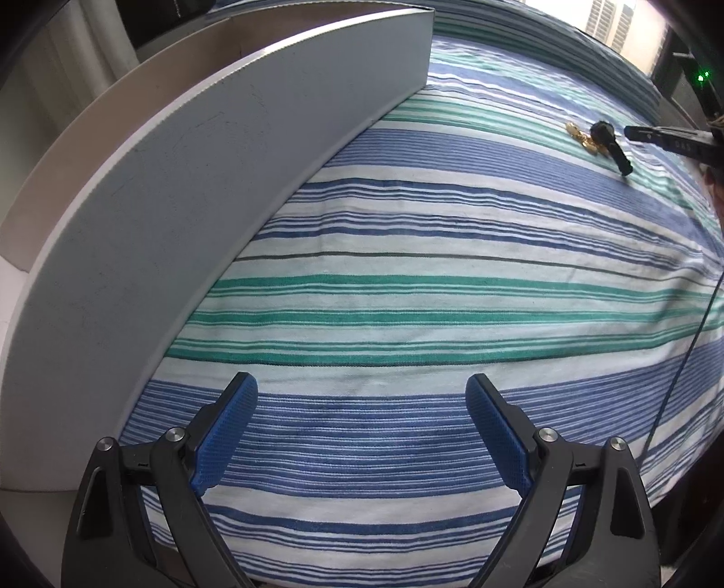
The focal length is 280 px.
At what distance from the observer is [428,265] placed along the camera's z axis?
0.504 ft

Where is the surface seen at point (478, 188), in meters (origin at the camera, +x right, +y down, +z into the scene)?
(0.085, -0.080, 0.177)

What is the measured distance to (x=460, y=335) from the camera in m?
0.138

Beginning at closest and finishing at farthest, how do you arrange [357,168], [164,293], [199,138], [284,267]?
[199,138], [164,293], [284,267], [357,168]

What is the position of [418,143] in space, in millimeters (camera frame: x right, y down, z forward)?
(47, -126, 197)

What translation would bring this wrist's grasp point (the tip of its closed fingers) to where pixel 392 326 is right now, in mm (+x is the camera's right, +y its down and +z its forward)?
(17, -21, 11)

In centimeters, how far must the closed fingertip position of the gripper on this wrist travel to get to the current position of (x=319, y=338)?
2.7

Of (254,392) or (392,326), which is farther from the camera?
(392,326)

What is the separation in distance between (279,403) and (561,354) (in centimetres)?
15.8

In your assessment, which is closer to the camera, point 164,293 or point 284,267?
point 164,293

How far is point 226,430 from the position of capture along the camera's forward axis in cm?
8.0

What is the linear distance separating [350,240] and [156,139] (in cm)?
11.7

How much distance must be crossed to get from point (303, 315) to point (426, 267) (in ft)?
0.237

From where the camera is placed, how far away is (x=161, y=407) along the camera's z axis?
123 mm

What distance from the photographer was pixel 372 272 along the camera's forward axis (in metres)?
0.153

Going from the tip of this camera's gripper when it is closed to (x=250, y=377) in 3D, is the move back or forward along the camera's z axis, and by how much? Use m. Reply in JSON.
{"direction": "back", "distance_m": 0.022}

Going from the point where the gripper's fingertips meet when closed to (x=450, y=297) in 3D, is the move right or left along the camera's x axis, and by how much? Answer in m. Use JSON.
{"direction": "right", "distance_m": 0.049}

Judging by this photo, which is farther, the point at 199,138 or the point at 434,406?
the point at 434,406

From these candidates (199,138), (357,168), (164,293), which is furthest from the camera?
(357,168)

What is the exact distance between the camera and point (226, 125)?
0.098m

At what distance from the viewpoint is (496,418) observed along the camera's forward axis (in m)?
0.080

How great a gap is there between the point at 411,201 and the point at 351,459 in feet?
0.503

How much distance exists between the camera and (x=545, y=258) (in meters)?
0.155

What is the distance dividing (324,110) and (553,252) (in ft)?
0.586

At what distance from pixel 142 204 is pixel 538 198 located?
0.248 m

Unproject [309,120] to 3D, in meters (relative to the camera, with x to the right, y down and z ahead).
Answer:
(-0.031, -0.110, 0.144)

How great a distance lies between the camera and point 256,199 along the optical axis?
14.8cm
